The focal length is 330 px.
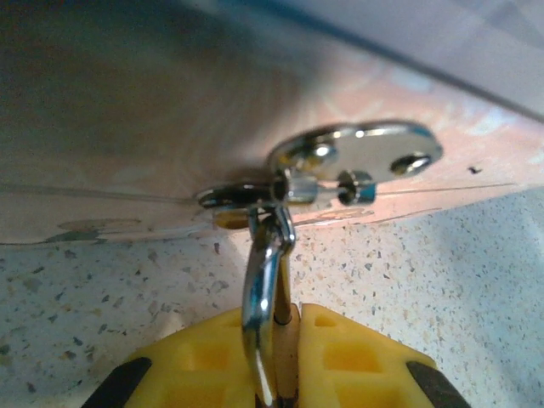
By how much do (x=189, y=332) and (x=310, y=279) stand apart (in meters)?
0.06

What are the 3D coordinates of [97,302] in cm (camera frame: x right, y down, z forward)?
(-4.5, 2.5, 8.4)

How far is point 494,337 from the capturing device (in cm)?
18.7

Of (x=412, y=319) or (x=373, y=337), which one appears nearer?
(x=373, y=337)

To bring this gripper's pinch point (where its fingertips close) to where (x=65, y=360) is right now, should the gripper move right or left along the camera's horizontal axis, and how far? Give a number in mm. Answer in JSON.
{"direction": "left", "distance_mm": 50}

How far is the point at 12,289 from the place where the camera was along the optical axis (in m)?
0.07

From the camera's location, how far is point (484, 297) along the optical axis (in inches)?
7.61

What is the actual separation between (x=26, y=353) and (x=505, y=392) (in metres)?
0.22

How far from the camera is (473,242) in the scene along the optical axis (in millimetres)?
203

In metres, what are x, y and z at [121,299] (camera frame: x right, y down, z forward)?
(-0.040, 0.025, 0.087)

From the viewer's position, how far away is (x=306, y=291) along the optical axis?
12.2 cm

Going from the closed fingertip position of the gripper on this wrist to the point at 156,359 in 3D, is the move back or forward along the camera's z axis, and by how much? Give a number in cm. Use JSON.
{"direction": "back", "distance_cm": 3.0}

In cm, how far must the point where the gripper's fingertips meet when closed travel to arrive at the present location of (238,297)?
1.8

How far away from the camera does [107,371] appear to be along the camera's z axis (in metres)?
0.08

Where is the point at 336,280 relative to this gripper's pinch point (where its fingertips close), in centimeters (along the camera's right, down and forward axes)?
(2.4, -0.4, 3.8)

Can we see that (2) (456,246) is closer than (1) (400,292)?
No

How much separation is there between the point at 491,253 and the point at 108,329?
0.739ft

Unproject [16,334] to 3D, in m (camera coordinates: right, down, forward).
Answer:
(-0.057, 0.029, 0.073)

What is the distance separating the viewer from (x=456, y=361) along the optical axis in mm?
161

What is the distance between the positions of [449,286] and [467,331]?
0.03 m

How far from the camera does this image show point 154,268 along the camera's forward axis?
94 mm

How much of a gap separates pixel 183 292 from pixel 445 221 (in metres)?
0.16

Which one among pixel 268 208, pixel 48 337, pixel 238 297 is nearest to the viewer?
pixel 268 208

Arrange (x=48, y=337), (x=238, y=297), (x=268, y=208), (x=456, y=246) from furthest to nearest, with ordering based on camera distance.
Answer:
1. (x=456, y=246)
2. (x=238, y=297)
3. (x=48, y=337)
4. (x=268, y=208)

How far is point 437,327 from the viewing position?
0.526 feet

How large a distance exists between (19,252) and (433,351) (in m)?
0.17

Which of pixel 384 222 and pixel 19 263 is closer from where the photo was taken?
pixel 19 263
